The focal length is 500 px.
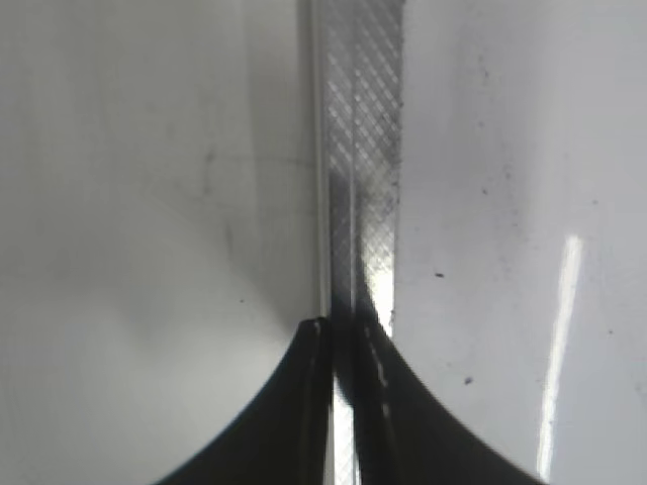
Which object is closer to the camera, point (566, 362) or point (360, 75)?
point (360, 75)

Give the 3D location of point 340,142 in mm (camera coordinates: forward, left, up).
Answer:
(104, -4, 17)

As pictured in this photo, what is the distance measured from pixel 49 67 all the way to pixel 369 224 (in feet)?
0.231

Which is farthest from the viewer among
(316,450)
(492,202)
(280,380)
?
(492,202)

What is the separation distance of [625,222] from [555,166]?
2.5 cm

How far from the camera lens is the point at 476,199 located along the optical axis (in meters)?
0.113

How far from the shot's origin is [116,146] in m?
0.100

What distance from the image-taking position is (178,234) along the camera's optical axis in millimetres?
108

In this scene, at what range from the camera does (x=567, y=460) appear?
5.79 inches

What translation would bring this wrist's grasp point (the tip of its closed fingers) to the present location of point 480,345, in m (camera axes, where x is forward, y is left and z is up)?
(0.008, -0.037, 0.005)

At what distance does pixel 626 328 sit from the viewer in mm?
133

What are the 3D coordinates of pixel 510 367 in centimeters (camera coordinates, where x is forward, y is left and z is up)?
(13.2, -4.9, -3.7)

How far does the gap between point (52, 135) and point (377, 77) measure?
0.213ft

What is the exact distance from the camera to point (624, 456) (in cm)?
15.0

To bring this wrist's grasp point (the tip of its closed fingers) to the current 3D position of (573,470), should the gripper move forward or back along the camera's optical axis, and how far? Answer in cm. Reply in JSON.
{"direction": "forward", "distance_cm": 2.9}

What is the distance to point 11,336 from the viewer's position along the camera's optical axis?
10.9 cm

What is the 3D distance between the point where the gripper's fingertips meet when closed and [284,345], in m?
0.014

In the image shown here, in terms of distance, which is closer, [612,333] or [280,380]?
[280,380]

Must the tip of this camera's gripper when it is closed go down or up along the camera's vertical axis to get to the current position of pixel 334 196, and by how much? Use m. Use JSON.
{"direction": "up", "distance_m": 0.042}

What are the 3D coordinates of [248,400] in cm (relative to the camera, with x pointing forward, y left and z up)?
(12.5, 1.9, -4.4)

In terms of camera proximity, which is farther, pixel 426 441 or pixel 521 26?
pixel 521 26

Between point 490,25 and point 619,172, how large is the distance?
47 millimetres

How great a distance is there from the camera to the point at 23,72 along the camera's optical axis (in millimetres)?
93

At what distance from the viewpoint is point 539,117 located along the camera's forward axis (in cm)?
10.9

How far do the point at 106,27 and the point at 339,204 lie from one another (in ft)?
0.185

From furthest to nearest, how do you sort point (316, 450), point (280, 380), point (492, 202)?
1. point (492, 202)
2. point (280, 380)
3. point (316, 450)
